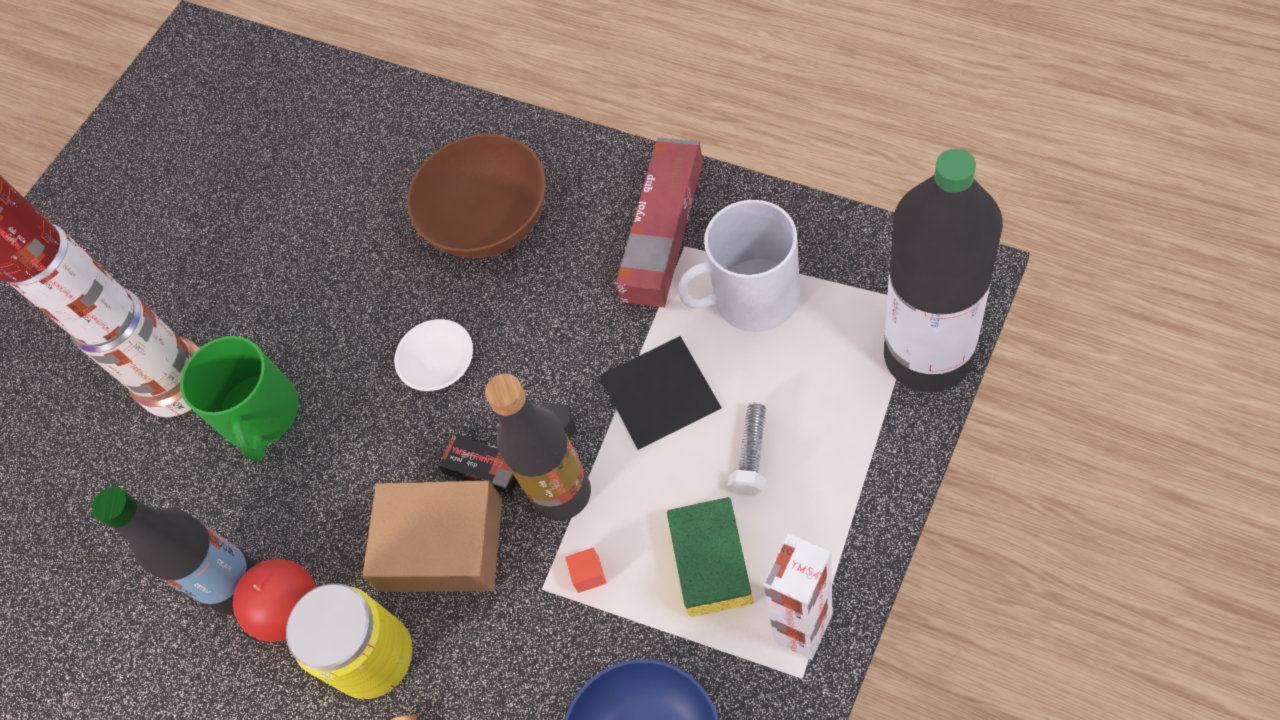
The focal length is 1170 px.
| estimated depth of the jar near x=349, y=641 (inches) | 39.4 |
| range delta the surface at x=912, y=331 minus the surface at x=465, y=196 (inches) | -11.1 |
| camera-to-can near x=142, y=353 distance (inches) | 46.4 |
